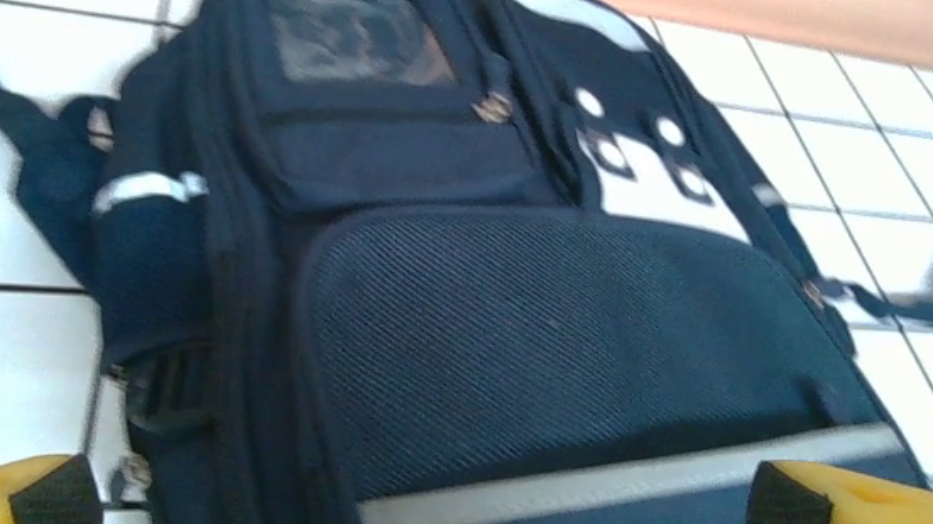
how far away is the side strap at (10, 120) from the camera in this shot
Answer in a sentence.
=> Measured from the camera, the side strap at (10, 120) is 34.7 cm away.
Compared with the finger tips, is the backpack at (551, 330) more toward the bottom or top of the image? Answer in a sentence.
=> The backpack at (551, 330) is nearer the top of the image than the finger tips.
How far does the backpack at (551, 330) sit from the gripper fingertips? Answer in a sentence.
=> The Euclidean distance from the gripper fingertips to the backpack at (551, 330) is 13.7 cm.
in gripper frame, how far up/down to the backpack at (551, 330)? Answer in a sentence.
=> In the end effector's frame, the vertical correction needed to align with the backpack at (551, 330) is 5.1 cm down.
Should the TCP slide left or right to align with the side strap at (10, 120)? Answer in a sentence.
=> Relative to the gripper, the side strap at (10, 120) is on the left.
